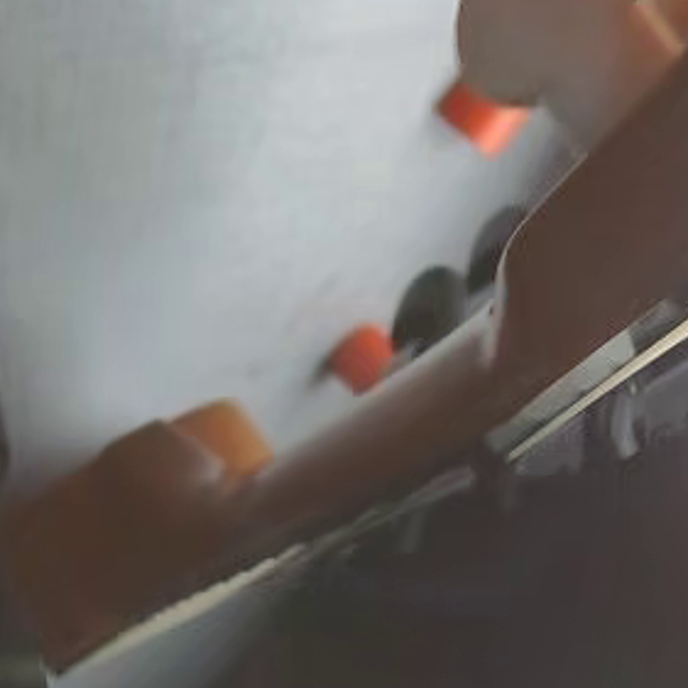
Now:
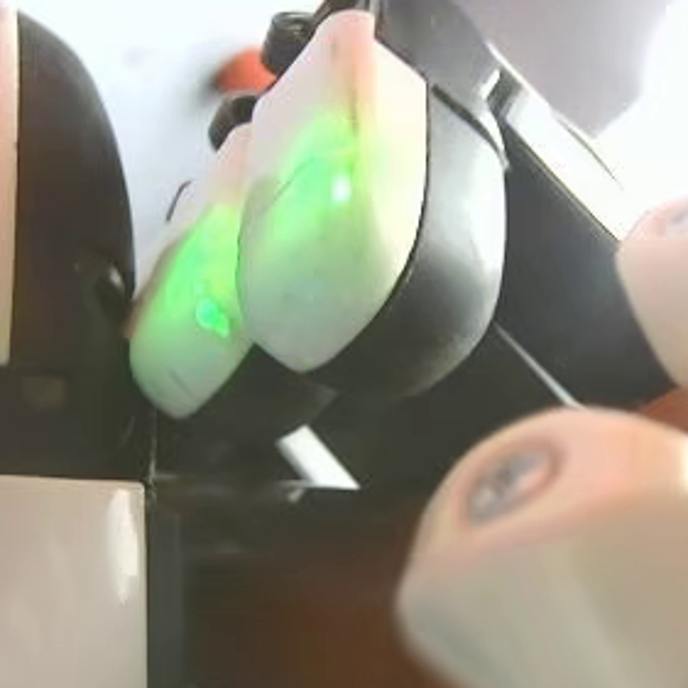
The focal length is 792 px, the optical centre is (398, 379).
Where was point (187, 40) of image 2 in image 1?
[304, 340]
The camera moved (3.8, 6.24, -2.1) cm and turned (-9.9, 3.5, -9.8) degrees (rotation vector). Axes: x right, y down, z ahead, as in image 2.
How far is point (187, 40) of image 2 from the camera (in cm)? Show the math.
In image 1: (304, 340)
Lens distortion: small
Corrected for the turn = (304, 340) rotated by (9.9, -3.5, 9.8) degrees = (272, 179)
Shift in y = 179 - 40 = 139 px
Pixels from centre = 179 - 379 = -200 px
Depth = (focal length * move down - pixels from centre * move ahead) / shift = (792 * 6.24 - (-200) * (-2.1)) / 139 = (4942.08 - 420) / 139 = 4522.08 / 139 = 32.5 cm
